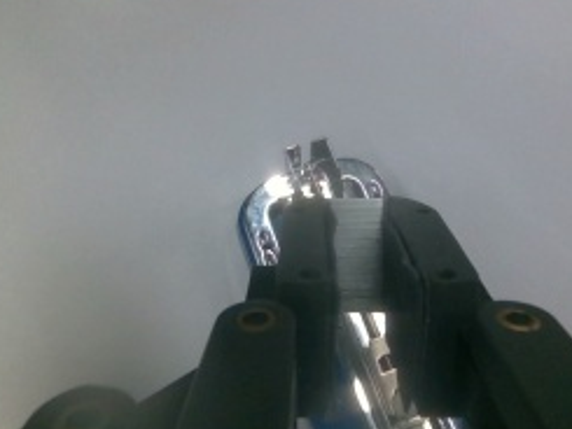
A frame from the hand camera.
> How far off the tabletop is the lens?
~18.0 cm.
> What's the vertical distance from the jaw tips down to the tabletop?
~7.5 cm.
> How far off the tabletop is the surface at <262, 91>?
~0.0 cm.
